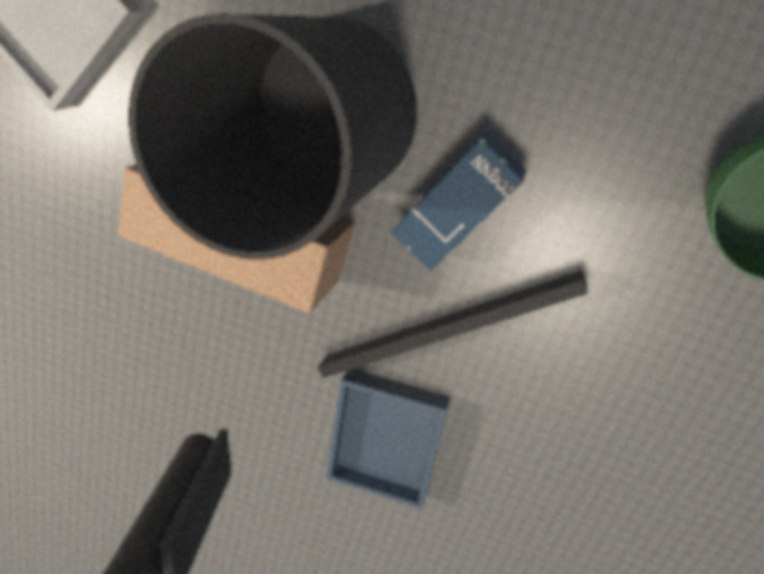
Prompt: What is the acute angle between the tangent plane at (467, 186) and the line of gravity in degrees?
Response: 90

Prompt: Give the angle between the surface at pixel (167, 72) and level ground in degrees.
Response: 90

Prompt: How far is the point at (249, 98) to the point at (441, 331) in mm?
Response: 170

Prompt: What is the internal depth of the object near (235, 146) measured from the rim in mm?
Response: 114

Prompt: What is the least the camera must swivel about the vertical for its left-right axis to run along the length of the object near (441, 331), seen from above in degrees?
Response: 27

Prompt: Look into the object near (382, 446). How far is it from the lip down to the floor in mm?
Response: 13

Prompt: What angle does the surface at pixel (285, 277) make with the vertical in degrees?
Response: 90

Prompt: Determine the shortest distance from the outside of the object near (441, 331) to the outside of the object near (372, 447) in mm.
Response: 5

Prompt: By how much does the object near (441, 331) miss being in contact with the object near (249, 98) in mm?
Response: 90

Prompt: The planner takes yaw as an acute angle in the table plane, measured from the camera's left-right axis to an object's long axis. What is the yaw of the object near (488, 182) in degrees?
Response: 49

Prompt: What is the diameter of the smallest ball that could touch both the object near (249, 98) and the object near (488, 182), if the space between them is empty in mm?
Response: 22

